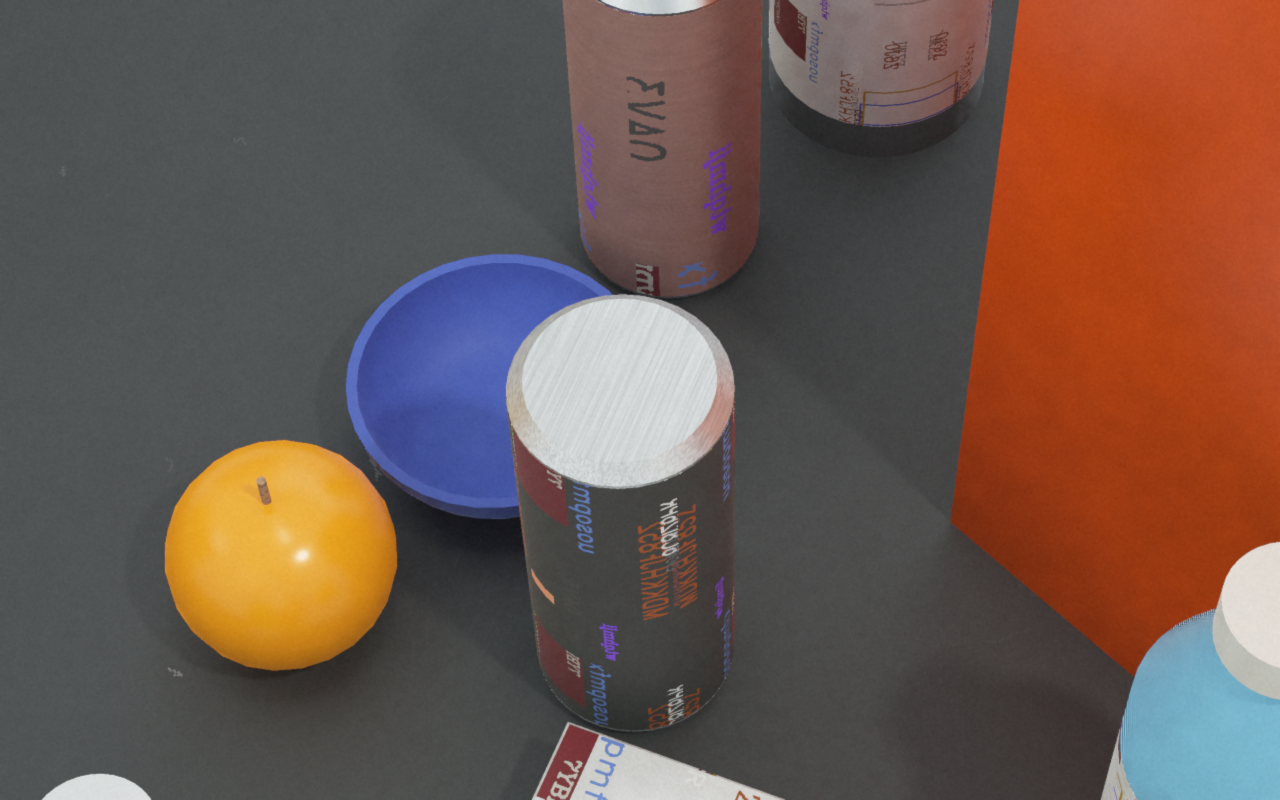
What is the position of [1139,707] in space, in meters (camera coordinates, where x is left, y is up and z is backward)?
(-0.109, -0.067, -0.604)

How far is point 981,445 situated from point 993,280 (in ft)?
0.23

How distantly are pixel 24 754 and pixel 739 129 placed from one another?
10.06 inches

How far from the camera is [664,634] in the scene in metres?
0.69

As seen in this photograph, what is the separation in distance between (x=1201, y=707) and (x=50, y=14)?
464 millimetres

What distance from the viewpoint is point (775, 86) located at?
84.6 cm

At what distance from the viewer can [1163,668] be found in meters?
0.60

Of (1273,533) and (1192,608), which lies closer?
(1273,533)

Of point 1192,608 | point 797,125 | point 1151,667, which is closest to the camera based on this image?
point 1151,667

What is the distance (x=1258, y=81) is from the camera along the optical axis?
1.773 ft

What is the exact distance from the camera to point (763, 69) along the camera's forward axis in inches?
33.82

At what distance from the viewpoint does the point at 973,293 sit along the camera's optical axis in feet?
2.66

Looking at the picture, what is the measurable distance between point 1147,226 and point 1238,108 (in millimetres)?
56

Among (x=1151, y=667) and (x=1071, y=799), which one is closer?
(x=1151, y=667)

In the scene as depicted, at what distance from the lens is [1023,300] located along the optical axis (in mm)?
663

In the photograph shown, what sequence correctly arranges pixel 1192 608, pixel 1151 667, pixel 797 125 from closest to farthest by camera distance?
pixel 1151 667 → pixel 1192 608 → pixel 797 125

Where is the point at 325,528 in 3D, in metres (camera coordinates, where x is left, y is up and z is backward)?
(0.081, -0.033, -0.713)

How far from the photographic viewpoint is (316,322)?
0.81 m

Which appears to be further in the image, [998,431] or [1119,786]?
[998,431]

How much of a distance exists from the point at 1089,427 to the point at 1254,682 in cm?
12.4

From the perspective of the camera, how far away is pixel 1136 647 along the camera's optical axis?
73.0 centimetres

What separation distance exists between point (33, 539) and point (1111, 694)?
30.0cm

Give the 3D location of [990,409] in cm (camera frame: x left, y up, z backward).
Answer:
(-9.0, -0.2, -71.0)
